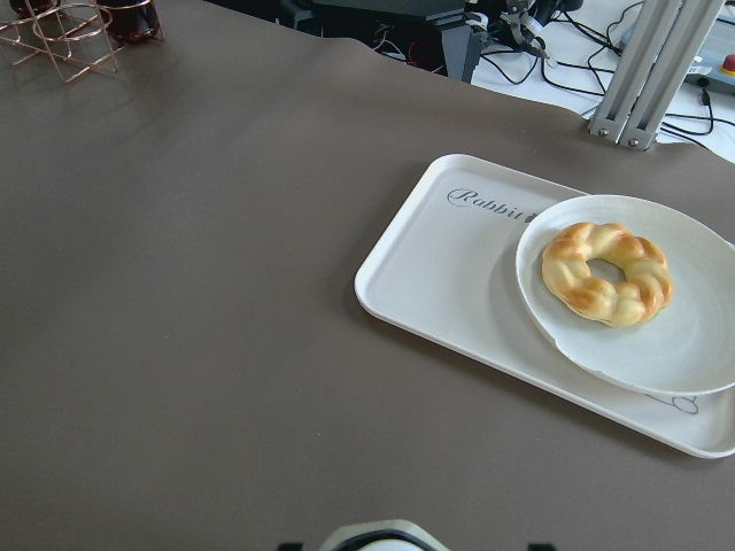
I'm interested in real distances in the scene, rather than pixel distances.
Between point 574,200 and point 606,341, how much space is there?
137 millimetres

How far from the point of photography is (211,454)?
0.363 m

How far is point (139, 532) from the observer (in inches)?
13.03

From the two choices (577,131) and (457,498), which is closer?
(457,498)

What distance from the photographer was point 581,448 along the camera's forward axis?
371mm

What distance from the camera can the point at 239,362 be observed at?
0.407 m

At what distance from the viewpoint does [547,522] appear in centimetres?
33.9

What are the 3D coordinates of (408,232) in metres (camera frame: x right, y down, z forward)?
(0.037, -0.039, 0.494)

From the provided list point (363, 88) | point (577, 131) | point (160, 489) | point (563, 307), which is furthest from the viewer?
point (363, 88)

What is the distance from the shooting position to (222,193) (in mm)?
523

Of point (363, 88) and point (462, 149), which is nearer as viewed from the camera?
point (462, 149)

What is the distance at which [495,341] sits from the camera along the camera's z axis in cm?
42.2

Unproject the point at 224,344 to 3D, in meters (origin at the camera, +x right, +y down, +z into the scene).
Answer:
(-0.113, 0.056, 0.417)

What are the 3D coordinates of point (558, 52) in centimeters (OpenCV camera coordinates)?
(32.7, -38.2, 91.5)

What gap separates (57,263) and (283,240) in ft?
0.641

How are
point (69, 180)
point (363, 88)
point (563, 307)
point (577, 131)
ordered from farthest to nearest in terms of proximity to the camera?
point (363, 88), point (577, 131), point (69, 180), point (563, 307)

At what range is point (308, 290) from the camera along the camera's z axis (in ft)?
1.478

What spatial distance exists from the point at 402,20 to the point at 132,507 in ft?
2.118

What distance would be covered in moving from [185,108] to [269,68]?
0.402ft

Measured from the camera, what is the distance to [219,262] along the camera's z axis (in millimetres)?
468

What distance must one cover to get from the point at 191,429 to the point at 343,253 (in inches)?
7.67

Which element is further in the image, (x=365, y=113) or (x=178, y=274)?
(x=365, y=113)

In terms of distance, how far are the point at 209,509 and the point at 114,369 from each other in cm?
13.4
